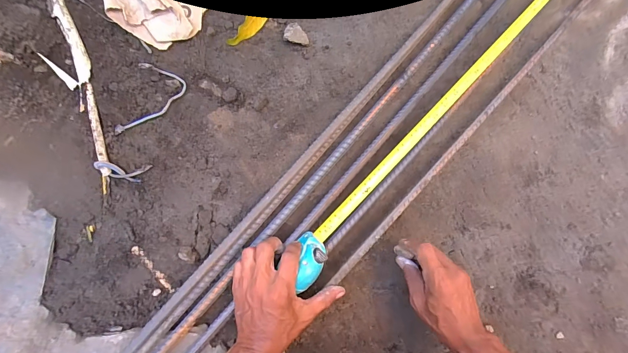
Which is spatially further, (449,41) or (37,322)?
(449,41)

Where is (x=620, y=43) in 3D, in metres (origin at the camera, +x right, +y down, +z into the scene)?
(0.520, -0.227, 0.542)

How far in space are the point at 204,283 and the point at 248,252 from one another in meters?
0.080

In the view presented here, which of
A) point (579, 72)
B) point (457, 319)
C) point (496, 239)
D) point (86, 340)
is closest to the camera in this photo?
point (457, 319)

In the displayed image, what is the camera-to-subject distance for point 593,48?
21.29 inches

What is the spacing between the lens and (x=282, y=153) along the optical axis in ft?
1.558

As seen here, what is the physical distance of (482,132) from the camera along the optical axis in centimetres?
50.6

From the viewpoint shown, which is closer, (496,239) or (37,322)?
(37,322)

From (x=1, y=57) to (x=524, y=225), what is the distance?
0.749 meters

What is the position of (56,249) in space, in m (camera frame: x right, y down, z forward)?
(-0.330, 0.093, 0.410)

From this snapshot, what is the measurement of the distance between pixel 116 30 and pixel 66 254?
31.1cm

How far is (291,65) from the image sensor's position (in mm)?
495

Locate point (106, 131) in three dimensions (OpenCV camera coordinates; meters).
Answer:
(-0.276, -0.060, 0.425)

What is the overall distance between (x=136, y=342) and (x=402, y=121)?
0.455 metres

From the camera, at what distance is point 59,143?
0.415 m

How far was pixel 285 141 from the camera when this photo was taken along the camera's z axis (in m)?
0.477

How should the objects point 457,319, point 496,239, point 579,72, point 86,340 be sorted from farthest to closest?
1. point 579,72
2. point 496,239
3. point 86,340
4. point 457,319

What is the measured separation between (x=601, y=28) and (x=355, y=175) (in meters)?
0.508

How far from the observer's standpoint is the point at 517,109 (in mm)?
520

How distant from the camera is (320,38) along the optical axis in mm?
505

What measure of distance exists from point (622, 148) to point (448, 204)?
312 mm

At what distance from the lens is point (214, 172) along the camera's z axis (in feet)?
1.542

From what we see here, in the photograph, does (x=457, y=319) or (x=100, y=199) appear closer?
(x=457, y=319)
